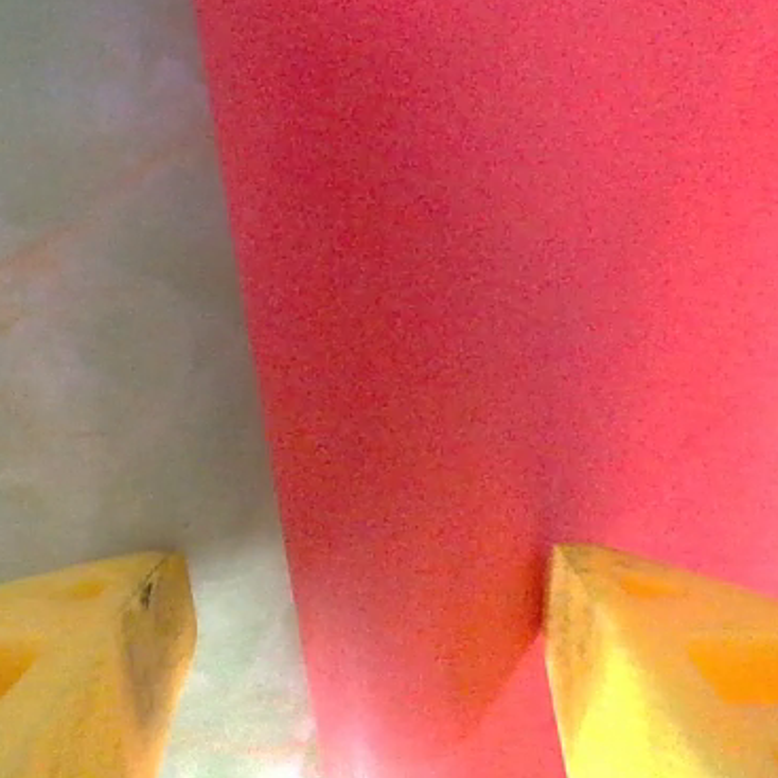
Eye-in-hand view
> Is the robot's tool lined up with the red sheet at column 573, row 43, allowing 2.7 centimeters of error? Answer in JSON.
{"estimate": false}
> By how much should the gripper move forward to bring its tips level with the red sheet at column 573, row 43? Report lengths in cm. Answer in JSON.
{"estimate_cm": 1.7}
